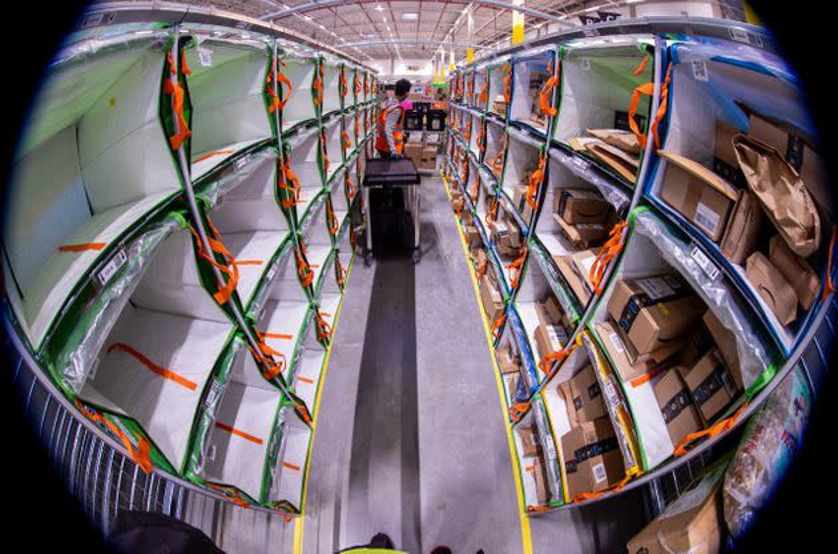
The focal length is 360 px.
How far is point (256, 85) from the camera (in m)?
1.732
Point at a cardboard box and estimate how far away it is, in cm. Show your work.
Pixel: (653, 310)
Edge pixels: (608, 312), (704, 308)
Size in the image = √((704 − 608)² + (312 − 308)²) = 96 px
Physical size ≈ 33.2 cm
Depth = focal length × physical size ÷ size in the image = 360 × 33.2 ÷ 96 = 124.5 cm
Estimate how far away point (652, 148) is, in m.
1.153
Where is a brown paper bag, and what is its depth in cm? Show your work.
Pixel: (780, 193)
Edge pixels: (742, 135), (816, 249)
Size in the image = √((816 − 742)² + (249 − 135)²) = 136 px
Physical size ≈ 32.0 cm
Depth = focal length × physical size ÷ size in the image = 360 × 32.0 ÷ 136 = 84.7 cm
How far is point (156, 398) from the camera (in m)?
1.205
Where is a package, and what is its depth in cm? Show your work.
Pixel: (766, 452)
Edge pixels: (730, 532), (802, 373)
Size in the image = √((802 − 730)² + (532 − 373)²) = 175 px
Physical size ≈ 45.6 cm
Depth = focal length × physical size ÷ size in the image = 360 × 45.6 ÷ 175 = 93.8 cm
